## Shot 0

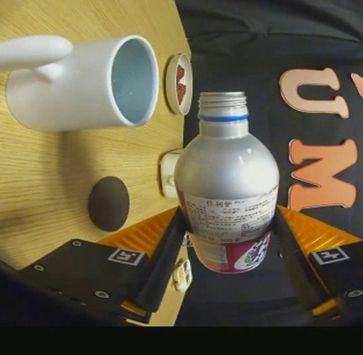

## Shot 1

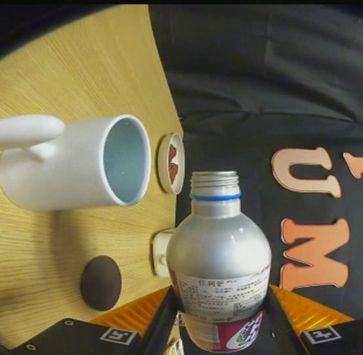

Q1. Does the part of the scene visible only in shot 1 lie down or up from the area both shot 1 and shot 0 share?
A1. Up.

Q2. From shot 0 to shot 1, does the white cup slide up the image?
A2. No.

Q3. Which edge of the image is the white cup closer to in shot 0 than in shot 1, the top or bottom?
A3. Top.

